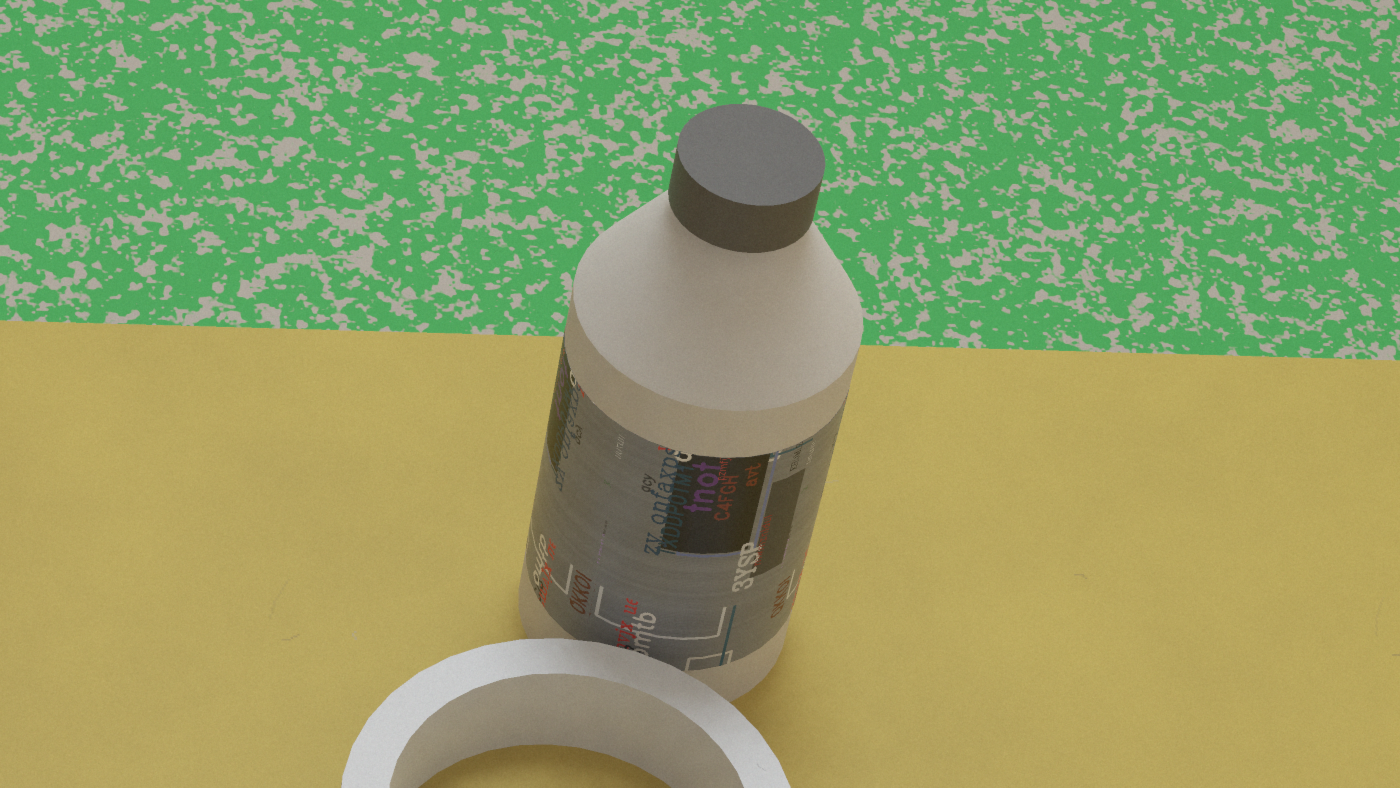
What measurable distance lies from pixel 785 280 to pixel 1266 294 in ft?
4.828

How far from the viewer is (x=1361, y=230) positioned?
2.273m

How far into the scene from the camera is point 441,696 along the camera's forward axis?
0.817 meters

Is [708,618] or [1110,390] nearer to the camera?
[708,618]

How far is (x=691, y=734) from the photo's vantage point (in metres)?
0.825

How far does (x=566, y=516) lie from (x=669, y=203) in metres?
0.079

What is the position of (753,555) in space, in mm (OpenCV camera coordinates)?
(11, 34, 822)

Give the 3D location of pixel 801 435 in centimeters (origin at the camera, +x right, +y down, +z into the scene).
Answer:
(2.1, 0.9, 80.0)

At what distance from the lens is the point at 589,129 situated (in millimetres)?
2232

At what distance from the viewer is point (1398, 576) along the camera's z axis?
0.918m

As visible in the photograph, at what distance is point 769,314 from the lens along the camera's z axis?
78.3cm

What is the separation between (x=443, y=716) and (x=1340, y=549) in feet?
0.762

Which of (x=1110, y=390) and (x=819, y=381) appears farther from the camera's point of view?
(x=1110, y=390)

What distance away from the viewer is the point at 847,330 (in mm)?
800

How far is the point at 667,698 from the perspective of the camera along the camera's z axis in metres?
0.826

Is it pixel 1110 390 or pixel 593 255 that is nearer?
pixel 593 255

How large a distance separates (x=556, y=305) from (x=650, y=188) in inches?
4.53

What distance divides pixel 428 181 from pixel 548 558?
1355 mm

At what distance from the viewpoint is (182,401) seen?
2.945ft

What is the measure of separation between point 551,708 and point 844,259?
4.484 feet

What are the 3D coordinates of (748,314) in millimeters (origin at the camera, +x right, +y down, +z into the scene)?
(10, -16, 781)
